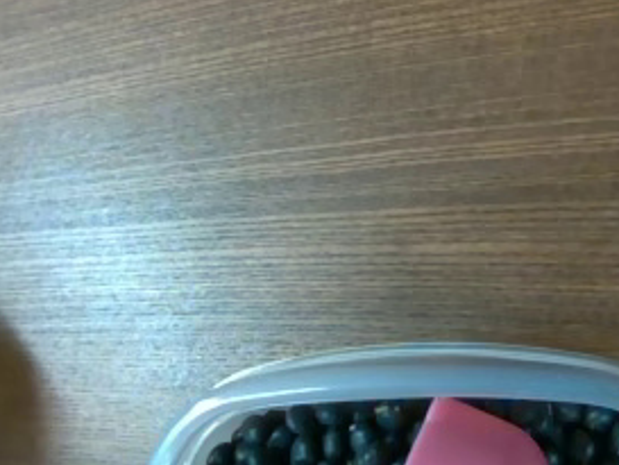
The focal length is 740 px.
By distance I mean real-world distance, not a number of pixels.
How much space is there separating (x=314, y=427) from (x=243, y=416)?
20mm

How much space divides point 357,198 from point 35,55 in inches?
6.80

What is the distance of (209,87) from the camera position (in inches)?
11.78

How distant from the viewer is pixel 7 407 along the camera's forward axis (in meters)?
0.329

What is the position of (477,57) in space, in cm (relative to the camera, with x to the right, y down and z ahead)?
(5.9, -6.1, 25.6)

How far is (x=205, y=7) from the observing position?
0.303 meters

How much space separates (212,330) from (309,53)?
11.4 cm

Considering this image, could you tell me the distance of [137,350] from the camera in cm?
30.3

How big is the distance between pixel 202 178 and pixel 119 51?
0.073m

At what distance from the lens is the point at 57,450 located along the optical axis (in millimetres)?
316

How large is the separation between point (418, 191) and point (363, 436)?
96mm

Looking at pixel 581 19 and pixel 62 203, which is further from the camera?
pixel 62 203

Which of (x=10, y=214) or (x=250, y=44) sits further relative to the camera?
(x=10, y=214)

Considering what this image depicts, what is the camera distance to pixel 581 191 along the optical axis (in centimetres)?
23.8

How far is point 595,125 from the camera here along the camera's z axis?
0.238m

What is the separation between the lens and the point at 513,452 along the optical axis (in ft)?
0.595

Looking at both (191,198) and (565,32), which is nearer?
(565,32)

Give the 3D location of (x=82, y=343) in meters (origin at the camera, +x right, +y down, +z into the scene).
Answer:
(-0.096, 0.047, 0.315)

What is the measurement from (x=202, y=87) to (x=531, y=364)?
7.23 inches

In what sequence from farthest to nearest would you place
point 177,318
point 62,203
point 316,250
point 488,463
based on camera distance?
1. point 62,203
2. point 177,318
3. point 316,250
4. point 488,463

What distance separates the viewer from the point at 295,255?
0.912 ft

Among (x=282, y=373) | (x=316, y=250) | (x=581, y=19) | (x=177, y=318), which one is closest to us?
(x=282, y=373)

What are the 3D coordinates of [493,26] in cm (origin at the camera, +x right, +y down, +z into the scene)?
(6.4, -7.2, 25.4)
